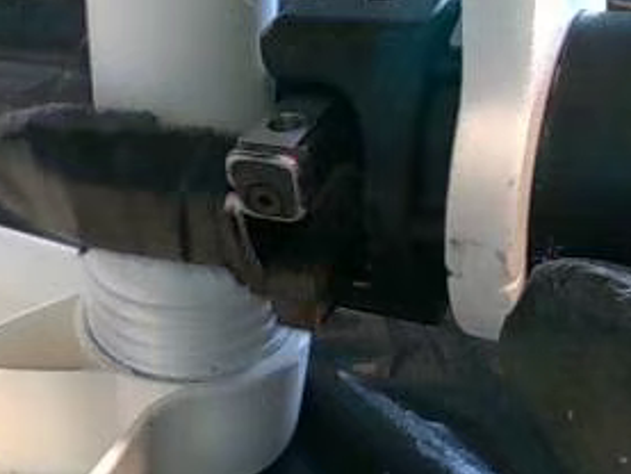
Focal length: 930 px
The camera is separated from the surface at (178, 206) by 15.6 centimetres.
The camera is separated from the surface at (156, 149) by 15.5 centimetres.
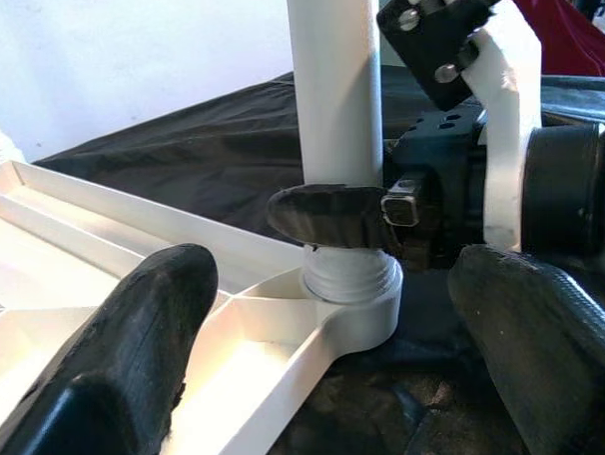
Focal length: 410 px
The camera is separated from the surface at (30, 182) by 38.4 centimetres.
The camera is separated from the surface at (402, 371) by 19.1 centimetres.
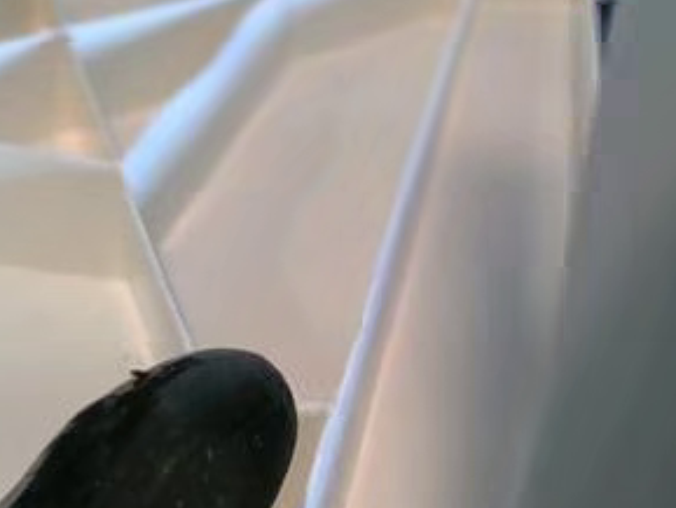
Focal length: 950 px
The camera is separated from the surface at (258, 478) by 8.5 centimetres.
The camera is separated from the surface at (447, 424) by 16.7 centimetres.
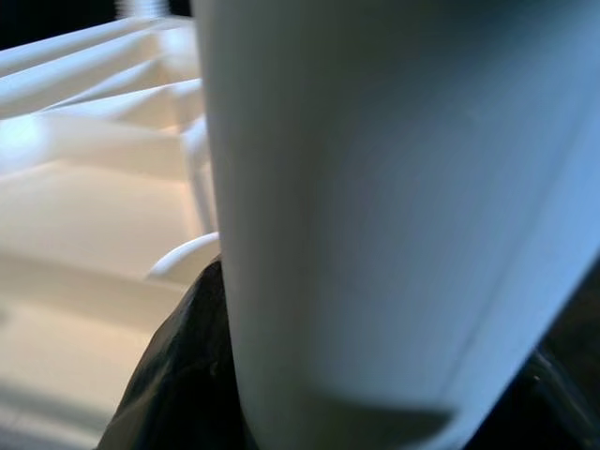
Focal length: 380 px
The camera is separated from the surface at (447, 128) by 4.2 centimetres.
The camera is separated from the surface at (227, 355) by 5.9 centimetres.
